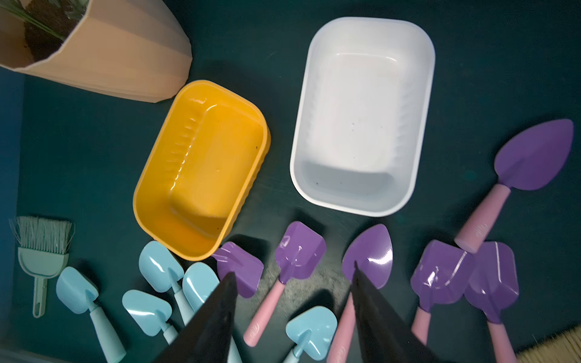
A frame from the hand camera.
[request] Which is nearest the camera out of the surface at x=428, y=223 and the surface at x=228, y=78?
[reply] the surface at x=428, y=223
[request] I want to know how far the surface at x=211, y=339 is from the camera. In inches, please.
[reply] 2.7in
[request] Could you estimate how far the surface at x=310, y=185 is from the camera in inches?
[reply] 13.0in
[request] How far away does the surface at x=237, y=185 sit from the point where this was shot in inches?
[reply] 14.3in
